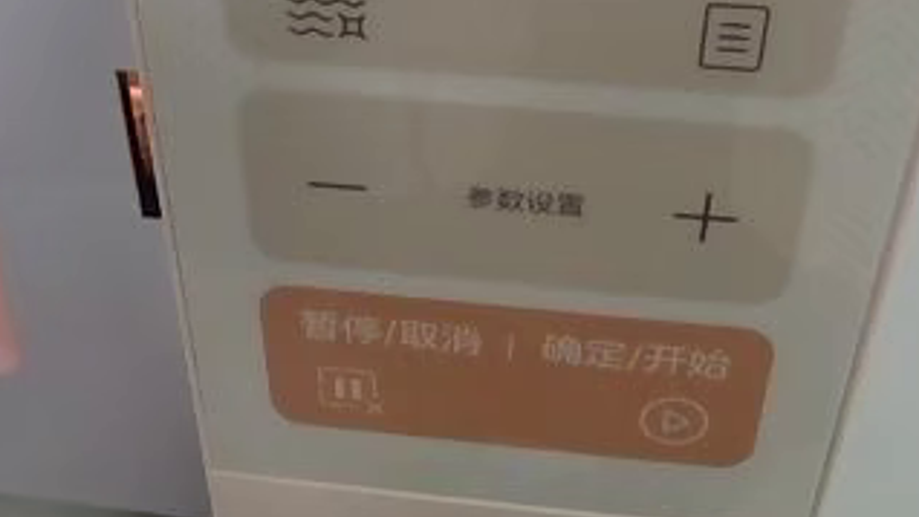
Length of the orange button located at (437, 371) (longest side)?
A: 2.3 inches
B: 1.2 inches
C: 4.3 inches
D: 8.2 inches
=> A
